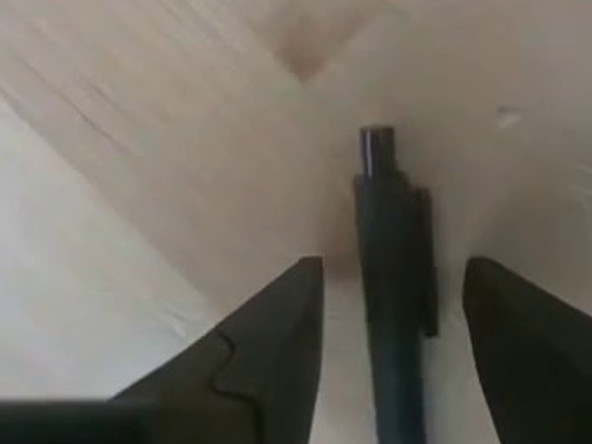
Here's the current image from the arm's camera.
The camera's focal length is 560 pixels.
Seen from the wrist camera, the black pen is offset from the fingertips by 0.4 centimeters left.
